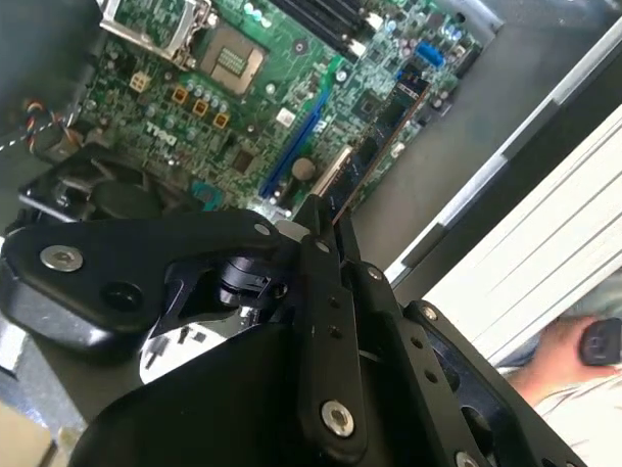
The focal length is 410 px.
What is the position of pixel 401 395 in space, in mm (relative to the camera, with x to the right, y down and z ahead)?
(17, 31, 77)

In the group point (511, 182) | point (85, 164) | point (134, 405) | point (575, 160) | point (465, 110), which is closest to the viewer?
point (134, 405)

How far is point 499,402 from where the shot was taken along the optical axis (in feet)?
0.295

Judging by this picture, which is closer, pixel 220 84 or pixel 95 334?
pixel 95 334

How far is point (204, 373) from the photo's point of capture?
0.220 feet

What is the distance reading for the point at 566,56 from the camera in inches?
8.73

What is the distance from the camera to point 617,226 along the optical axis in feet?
1.376

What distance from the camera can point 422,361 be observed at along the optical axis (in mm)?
84

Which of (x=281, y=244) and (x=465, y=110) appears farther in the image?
(x=465, y=110)

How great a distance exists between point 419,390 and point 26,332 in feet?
0.224

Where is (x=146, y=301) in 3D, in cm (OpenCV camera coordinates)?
(-2.9, 1.2, 7.1)

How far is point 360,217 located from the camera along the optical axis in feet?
1.204

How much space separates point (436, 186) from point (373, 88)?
10.2 cm

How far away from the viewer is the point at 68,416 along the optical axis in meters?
0.060

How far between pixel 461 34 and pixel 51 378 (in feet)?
1.087

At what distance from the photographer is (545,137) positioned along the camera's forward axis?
0.187 meters

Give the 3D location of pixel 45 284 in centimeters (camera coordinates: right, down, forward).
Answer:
(-4.2, 0.8, 6.3)

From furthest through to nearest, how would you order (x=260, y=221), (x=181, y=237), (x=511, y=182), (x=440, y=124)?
(x=440, y=124) → (x=511, y=182) → (x=260, y=221) → (x=181, y=237)

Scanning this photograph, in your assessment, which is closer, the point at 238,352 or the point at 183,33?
the point at 238,352

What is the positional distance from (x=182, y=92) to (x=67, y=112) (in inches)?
3.91

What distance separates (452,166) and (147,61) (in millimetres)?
242

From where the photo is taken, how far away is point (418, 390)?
0.074m
